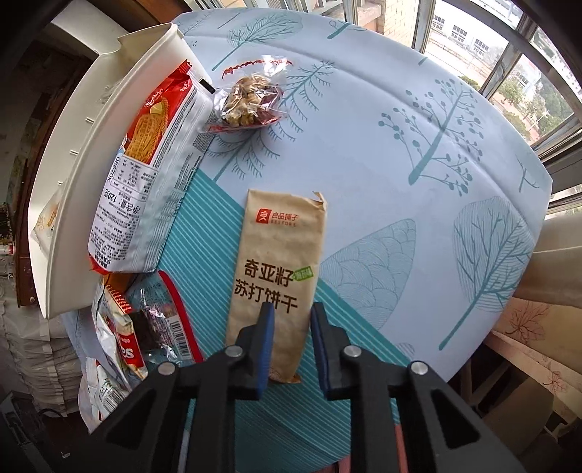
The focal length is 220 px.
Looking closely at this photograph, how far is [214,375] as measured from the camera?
61 mm

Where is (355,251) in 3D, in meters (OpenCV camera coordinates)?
(0.040, 0.000, 0.136)

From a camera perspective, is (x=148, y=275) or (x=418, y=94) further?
(x=148, y=275)

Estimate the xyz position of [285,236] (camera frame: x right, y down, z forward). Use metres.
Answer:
(-0.003, -0.008, 0.131)

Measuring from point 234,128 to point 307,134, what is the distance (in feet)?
0.171

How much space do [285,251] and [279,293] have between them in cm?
2.5

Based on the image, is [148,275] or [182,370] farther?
[148,275]

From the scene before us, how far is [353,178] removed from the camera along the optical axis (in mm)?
137

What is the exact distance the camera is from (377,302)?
13.2 cm

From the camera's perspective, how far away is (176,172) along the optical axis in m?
0.140

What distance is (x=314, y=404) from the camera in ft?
0.455

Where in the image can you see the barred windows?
(516, 66)

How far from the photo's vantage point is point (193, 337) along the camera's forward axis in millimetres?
161

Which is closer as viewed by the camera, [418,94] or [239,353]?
[239,353]

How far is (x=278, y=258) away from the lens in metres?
0.131

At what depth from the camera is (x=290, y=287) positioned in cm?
12.7

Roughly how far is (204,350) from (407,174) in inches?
8.00

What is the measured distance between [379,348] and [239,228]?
0.418 feet
